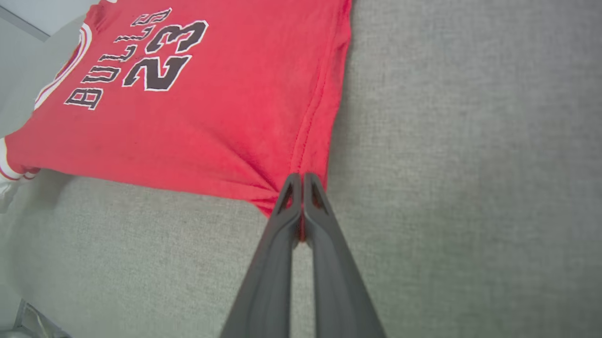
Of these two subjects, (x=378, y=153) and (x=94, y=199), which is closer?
(x=378, y=153)

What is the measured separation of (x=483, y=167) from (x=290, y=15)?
0.178 meters

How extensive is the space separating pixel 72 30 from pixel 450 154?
642mm

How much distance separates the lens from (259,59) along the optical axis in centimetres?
18.8

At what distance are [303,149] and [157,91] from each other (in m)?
0.160

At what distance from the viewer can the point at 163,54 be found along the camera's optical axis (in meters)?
0.231

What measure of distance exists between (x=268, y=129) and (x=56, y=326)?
30.3cm

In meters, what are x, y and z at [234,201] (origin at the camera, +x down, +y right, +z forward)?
(0.026, -0.047, 0.166)

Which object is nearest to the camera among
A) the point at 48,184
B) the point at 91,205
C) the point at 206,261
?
the point at 206,261

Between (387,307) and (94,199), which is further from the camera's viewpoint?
(94,199)

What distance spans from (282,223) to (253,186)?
3.18 inches

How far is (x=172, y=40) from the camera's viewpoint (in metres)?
0.236

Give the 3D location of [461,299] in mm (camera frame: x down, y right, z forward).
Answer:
(67, 81, 112)

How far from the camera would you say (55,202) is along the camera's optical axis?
24.8 centimetres

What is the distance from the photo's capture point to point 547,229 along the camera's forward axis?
0.349 ft

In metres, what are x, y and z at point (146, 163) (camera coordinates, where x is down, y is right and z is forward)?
(-0.002, -0.127, 0.190)

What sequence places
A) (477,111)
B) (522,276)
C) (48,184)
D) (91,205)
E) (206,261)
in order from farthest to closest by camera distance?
(48,184) > (91,205) > (206,261) > (477,111) > (522,276)

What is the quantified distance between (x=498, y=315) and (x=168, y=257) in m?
0.211

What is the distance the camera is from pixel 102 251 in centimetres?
20.6

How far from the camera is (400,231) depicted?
0.127 m

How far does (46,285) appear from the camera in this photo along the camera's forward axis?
233mm

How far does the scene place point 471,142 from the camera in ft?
0.415
